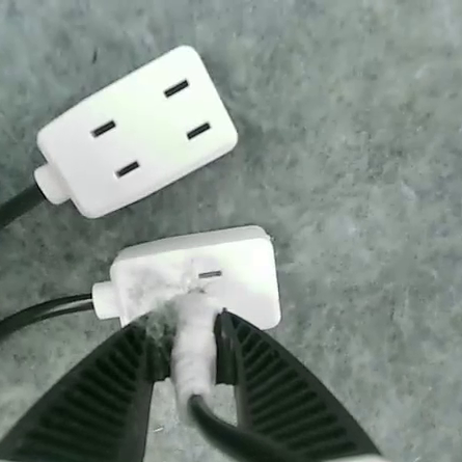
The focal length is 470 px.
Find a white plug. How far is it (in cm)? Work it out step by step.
Position in the image: (156, 125)
Opposite edges: (40, 187), (216, 92)
Apparent span = √((216 − 40)² + (187 − 92)²) = 200 px
Actual span ≈ 5.7 cm
Distance = focal length × actual span ÷ apparent span = 470 × 5.7 ÷ 200 = 13.4 cm
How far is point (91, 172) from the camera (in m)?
0.129
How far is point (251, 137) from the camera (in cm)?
14.5
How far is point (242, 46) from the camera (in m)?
0.136
